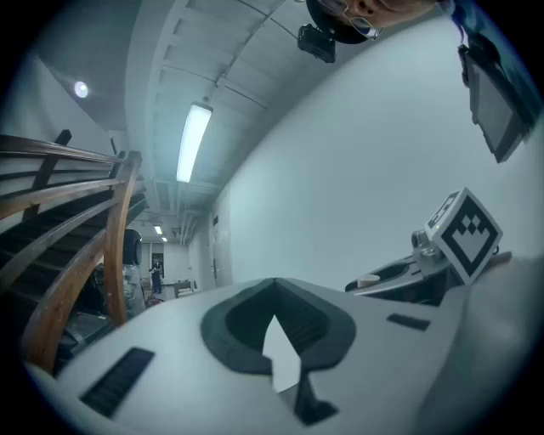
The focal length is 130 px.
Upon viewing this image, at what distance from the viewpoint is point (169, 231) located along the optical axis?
3217 millimetres

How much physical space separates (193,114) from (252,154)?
63.9 cm

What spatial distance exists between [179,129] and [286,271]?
169.6cm

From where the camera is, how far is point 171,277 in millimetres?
3496

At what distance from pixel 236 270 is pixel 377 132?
1482 millimetres

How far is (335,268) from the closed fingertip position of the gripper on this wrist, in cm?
53.4

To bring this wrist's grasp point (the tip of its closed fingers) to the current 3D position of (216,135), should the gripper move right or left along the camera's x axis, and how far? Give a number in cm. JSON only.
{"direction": "left", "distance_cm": 64.6}

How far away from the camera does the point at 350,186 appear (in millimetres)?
509

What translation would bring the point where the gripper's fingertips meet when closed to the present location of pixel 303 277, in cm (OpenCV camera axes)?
(15.9, 27.8, 53.7)

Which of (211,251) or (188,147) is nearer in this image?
(188,147)

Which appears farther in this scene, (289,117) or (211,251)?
(211,251)

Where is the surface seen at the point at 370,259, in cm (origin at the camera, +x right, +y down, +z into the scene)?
(38.6, 17.0, 42.0)

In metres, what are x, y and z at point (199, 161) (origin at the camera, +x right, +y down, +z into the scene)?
(-1.005, -0.768, 1.548)

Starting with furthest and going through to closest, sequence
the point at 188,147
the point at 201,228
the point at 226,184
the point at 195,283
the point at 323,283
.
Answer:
the point at 195,283 → the point at 201,228 → the point at 226,184 → the point at 188,147 → the point at 323,283

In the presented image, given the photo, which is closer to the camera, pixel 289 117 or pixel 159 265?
pixel 289 117

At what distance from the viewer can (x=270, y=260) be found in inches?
33.45

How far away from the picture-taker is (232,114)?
1054 millimetres

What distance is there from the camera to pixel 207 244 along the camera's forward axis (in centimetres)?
226.3

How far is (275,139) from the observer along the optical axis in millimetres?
937

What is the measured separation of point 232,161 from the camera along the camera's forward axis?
160.4 centimetres

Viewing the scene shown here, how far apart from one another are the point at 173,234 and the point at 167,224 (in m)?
0.438

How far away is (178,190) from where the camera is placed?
1.742m

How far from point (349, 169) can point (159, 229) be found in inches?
171.83

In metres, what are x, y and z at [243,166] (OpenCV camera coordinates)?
(-0.311, -0.539, 1.320)

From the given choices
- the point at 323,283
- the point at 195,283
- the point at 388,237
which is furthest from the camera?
the point at 195,283

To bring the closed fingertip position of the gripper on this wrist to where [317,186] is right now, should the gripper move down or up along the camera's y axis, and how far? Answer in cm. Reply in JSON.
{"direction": "up", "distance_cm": 21.1}

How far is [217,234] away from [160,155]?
1.351 meters
